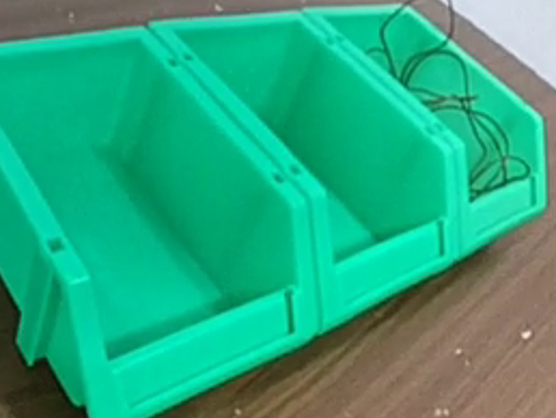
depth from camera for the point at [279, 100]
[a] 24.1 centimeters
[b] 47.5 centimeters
[b] 47.5 centimeters
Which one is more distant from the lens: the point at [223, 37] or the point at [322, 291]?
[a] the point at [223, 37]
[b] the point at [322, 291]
[a] the point at [223, 37]
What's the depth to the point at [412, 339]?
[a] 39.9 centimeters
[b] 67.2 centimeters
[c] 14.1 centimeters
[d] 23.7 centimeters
[a] 39.9 centimeters
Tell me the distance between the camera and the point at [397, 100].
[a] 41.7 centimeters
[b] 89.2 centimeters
[a] 41.7 centimeters
